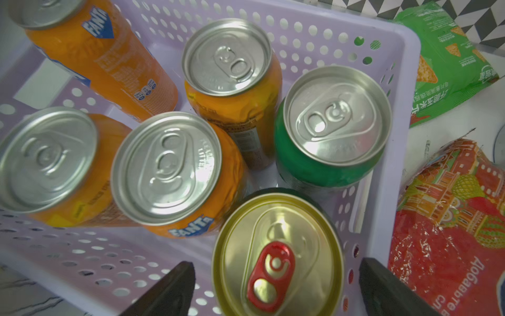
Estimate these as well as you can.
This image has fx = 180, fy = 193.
Query: Is the separation between the gold-topped can at pixel (275, 246) and the tool tip below 0.59 inches? Return a boolean.
Result: False
